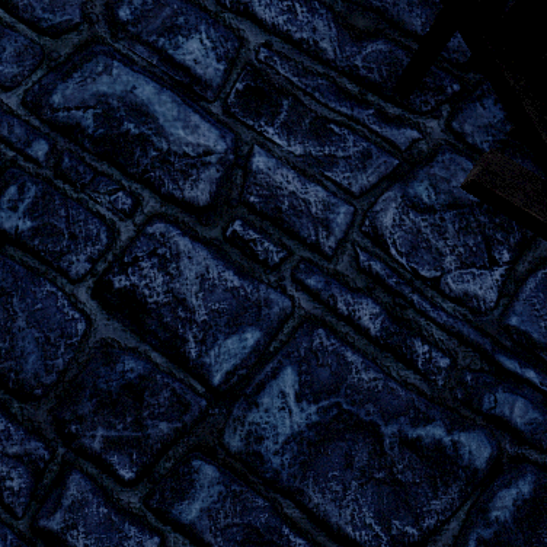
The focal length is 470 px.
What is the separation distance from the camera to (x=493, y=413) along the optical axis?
7.81 feet

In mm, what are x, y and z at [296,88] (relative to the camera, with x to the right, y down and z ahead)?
(105, -987, 2545)

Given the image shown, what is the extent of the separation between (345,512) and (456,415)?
71 cm

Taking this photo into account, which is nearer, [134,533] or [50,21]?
[134,533]

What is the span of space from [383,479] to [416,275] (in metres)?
1.01

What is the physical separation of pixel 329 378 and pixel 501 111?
165 centimetres

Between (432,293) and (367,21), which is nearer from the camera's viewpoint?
(432,293)

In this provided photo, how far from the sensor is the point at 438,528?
7.51ft

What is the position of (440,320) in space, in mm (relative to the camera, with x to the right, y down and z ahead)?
(808, 239, 2427)

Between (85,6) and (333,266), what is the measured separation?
2000 mm

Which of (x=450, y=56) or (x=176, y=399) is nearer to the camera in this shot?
(x=176, y=399)

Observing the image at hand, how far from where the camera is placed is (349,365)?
93.1 inches

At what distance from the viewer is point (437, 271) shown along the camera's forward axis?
2460 mm

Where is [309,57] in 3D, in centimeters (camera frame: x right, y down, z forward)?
(18, -116, 257)

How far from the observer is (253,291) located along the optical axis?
7.82ft

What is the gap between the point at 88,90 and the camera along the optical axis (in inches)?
97.1

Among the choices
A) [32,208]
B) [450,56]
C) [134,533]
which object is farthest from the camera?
[450,56]

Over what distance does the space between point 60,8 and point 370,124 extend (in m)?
1.84

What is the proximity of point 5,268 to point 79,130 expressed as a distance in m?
0.84

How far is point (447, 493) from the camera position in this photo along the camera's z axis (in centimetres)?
232

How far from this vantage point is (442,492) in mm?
2315

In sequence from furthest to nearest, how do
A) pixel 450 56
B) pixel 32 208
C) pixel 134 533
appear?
pixel 450 56 → pixel 32 208 → pixel 134 533

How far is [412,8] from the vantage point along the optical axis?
2.65m
